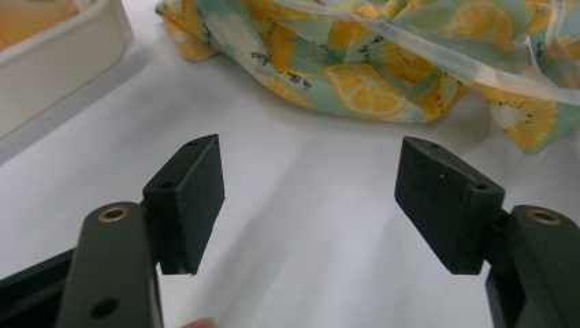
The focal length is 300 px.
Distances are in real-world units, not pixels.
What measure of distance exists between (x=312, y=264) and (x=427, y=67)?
0.14 m

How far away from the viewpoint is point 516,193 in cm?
17.3

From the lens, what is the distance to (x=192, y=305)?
12.3 cm

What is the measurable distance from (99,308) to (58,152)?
0.14m

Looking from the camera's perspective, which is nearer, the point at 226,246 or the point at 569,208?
the point at 226,246

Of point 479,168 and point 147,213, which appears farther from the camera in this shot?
point 479,168

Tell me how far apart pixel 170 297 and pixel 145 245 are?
0.253 feet

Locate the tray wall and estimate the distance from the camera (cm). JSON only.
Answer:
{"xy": [54, 62], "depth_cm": 14.9}

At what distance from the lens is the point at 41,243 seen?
129 millimetres

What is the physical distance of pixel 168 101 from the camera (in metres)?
0.18

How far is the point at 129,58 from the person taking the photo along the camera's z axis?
0.627ft

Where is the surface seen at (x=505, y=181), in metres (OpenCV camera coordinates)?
(0.130, 0.011, 0.176)

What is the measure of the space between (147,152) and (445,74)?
18.2cm

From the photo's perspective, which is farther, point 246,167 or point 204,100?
point 204,100

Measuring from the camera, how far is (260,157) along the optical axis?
0.16 m

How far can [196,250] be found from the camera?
8.1cm

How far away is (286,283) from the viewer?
0.13m

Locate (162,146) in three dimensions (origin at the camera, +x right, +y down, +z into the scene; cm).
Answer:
(-6.9, -0.9, 16.1)
